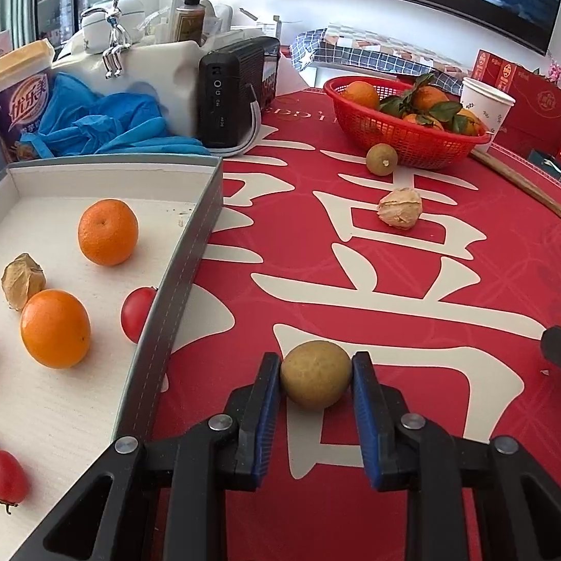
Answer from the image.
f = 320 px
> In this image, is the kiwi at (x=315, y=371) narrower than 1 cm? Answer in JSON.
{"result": false}
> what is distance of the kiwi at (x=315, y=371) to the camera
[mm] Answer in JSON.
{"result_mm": 105}
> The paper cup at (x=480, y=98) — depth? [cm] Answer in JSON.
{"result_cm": 28.3}
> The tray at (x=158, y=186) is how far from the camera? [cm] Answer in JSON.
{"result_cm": 18.1}
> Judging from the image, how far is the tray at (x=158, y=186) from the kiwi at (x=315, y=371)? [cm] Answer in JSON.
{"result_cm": 15.8}
